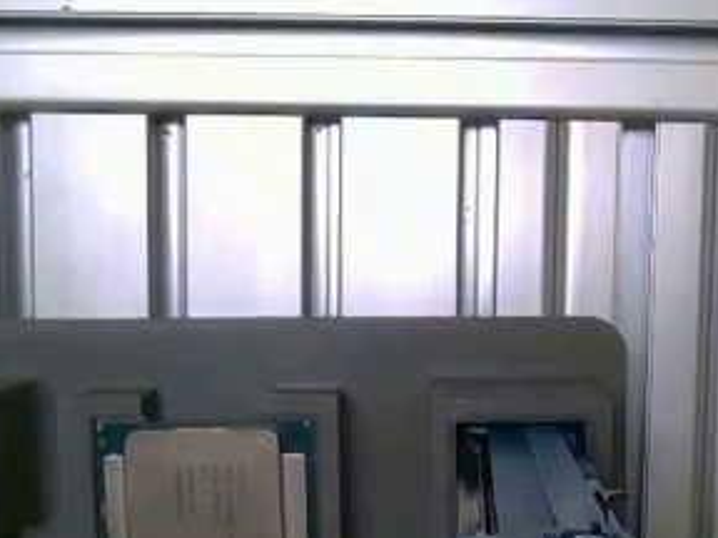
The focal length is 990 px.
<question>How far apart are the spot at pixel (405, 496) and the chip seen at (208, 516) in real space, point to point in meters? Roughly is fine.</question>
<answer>0.05</answer>
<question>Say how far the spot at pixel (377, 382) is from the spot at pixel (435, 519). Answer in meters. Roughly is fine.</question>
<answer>0.04</answer>
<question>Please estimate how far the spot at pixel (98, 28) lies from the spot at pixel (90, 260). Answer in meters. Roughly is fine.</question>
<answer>0.06</answer>
